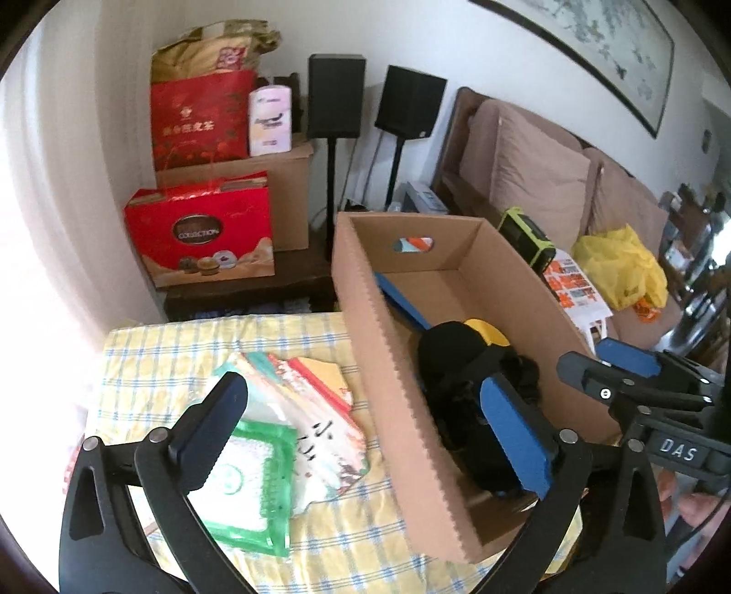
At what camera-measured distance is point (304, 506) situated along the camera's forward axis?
20.8 cm

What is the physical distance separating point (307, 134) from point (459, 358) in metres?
0.636

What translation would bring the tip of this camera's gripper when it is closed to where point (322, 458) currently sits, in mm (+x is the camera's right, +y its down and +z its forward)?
(-40, 128, 115)

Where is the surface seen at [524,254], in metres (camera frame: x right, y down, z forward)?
(0.355, -0.089, 0.546)

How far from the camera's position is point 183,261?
549 millimetres

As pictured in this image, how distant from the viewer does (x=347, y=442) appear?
0.854ft

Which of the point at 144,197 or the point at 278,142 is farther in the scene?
the point at 278,142

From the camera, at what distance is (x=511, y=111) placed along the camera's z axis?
2.286ft

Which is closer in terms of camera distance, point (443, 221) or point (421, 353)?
point (421, 353)

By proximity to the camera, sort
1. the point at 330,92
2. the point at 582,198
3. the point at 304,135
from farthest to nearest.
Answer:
the point at 582,198 > the point at 304,135 > the point at 330,92

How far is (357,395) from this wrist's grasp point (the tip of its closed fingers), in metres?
0.189

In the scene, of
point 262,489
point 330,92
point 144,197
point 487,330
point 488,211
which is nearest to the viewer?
point 262,489

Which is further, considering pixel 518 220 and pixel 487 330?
pixel 518 220

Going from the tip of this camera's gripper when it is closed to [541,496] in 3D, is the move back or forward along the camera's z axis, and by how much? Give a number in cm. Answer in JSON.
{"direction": "back", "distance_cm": 7.7}

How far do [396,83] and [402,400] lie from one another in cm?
83.1

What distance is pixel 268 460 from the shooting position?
0.224 meters

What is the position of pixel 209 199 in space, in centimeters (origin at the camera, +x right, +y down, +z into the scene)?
(-30.0, -18.6, 47.0)

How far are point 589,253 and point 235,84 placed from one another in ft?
4.116

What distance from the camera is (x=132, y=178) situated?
0.420 m

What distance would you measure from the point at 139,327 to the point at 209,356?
5.33 inches

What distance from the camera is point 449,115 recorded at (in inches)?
34.66

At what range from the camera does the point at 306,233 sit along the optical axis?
0.713 metres

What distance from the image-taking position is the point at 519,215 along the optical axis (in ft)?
1.850

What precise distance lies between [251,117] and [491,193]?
74.4 cm

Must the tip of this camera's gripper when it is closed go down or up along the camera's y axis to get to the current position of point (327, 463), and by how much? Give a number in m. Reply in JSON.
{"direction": "down", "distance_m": 0.131}

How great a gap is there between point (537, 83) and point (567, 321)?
1140 millimetres

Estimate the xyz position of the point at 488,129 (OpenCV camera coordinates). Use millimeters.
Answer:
(425, -562, 769)
